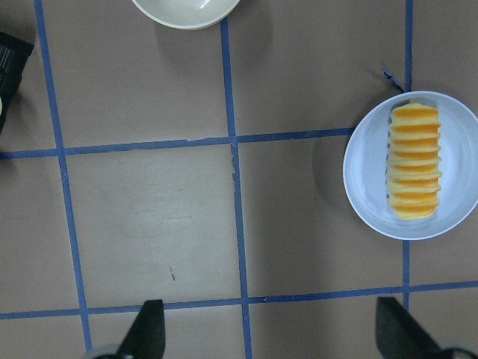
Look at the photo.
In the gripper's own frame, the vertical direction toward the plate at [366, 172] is up.
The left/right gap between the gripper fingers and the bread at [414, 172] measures 8.2 inches right.
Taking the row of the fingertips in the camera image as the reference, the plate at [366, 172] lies above it.
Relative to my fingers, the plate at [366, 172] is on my right.
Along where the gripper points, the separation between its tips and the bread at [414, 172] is 11.5 inches.
